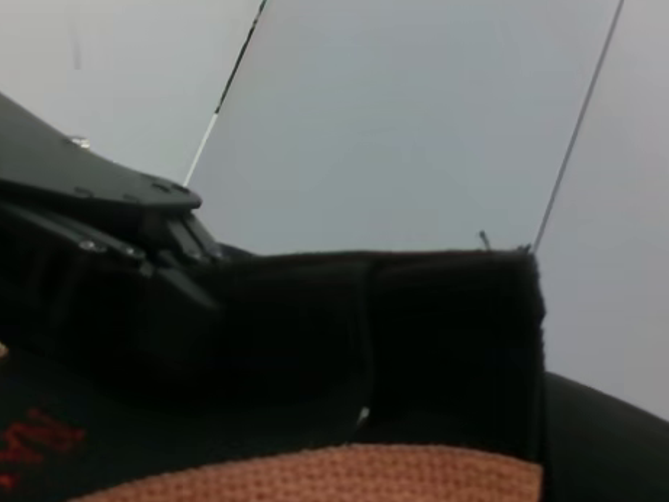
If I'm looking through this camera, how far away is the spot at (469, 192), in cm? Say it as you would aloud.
sixty-nine centimetres
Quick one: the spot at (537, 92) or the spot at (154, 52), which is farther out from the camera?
the spot at (154, 52)
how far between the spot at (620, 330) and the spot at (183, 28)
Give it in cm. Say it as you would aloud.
fifty-one centimetres
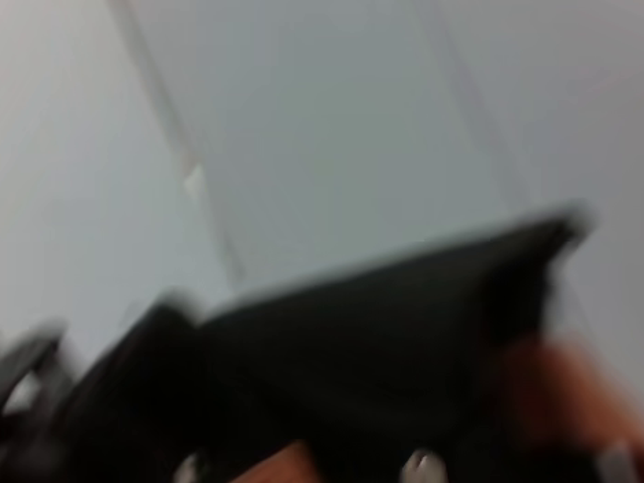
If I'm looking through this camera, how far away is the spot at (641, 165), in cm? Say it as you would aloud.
fifty-three centimetres
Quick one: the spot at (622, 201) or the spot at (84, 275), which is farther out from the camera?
the spot at (84, 275)
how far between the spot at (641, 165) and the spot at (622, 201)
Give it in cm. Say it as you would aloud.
three centimetres
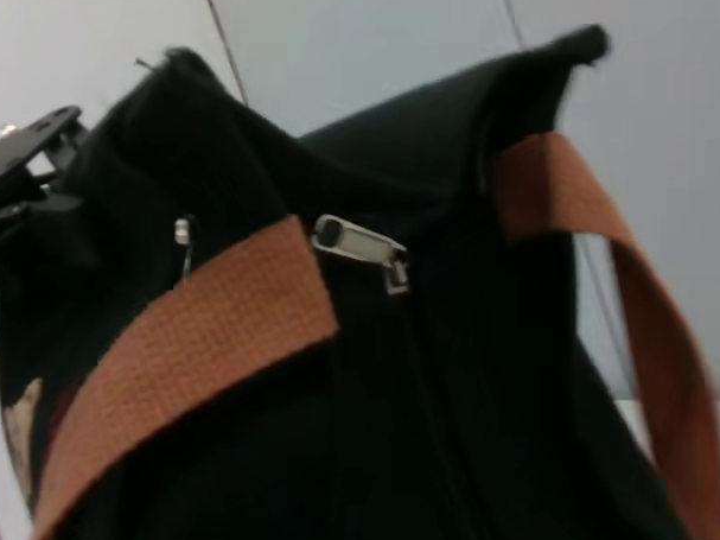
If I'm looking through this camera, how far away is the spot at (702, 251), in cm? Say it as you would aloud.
fifty-two centimetres
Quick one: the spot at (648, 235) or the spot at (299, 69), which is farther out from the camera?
the spot at (299, 69)
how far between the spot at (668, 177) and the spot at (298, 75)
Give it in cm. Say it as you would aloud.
forty-three centimetres
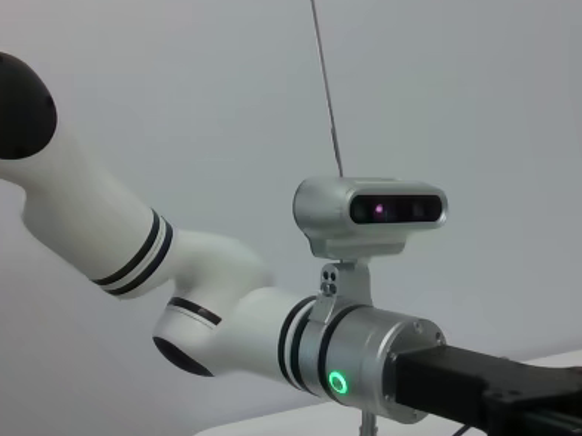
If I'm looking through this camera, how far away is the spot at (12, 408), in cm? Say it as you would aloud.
ninety centimetres
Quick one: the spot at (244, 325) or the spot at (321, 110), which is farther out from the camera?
the spot at (321, 110)
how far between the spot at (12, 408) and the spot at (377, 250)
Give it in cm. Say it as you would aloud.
forty-seven centimetres
